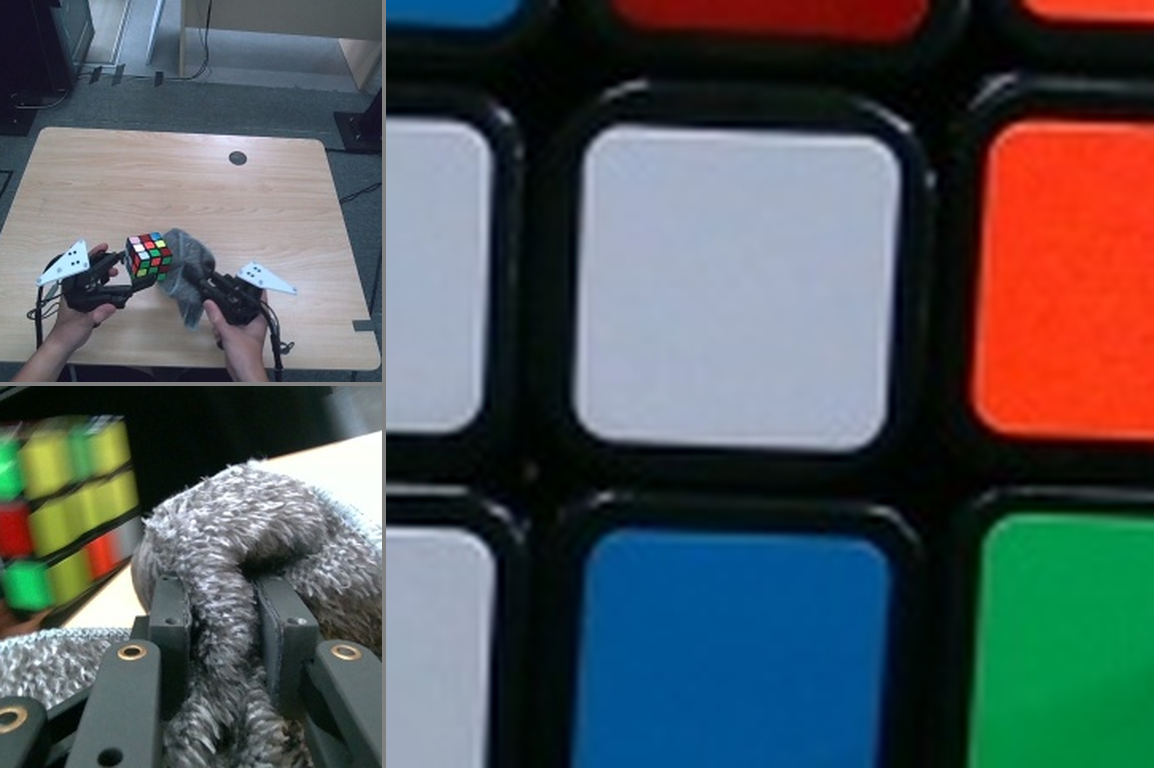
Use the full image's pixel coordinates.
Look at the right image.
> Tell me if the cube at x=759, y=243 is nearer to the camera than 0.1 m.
yes
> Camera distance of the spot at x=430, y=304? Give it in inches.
about 3.1 in
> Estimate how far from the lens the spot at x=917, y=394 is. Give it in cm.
about 8.2 cm
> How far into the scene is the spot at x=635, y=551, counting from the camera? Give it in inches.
about 3.2 in
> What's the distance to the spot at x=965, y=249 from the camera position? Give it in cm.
about 8.1 cm
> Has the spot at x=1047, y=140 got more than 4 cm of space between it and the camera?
yes
